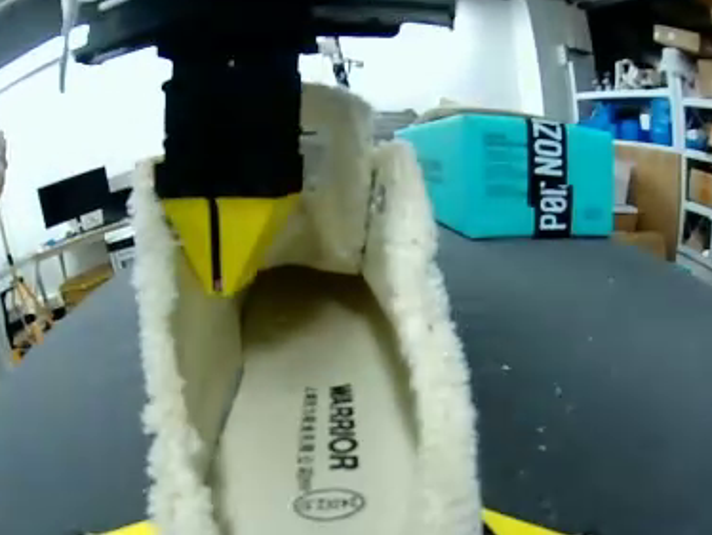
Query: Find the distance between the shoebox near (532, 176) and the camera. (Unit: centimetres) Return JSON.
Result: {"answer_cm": 43.7}
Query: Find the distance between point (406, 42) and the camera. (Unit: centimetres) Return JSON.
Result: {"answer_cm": 314.7}
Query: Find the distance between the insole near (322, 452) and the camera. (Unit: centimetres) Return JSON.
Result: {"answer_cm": 8.9}
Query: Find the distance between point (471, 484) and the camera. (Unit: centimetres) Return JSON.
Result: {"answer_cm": 6.6}
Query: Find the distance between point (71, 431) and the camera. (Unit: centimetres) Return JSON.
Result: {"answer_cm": 15.7}
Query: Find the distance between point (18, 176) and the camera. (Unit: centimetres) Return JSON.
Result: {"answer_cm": 254.1}
